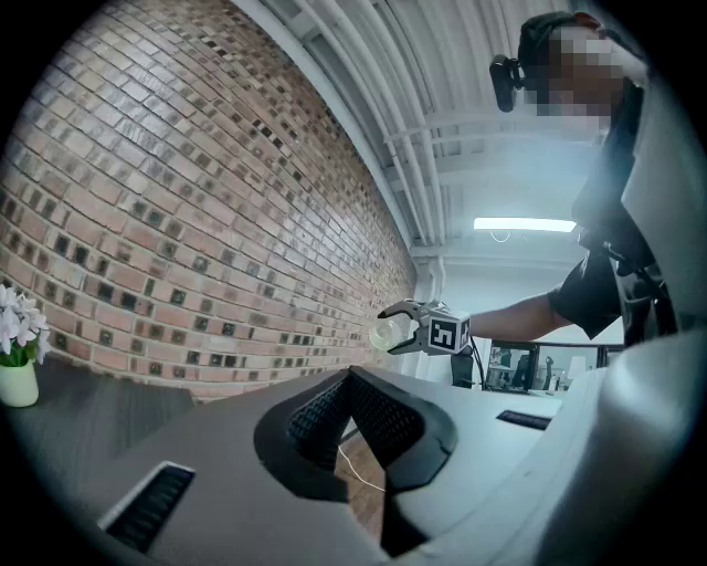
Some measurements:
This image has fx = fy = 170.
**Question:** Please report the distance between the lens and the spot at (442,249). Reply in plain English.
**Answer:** The spot at (442,249) lies at roughly 7.5 feet from the camera.

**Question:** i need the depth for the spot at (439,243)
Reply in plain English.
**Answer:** From the viewpoint of this photo, the spot at (439,243) is 7.6 feet away.

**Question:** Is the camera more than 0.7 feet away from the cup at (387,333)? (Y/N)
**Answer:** Y

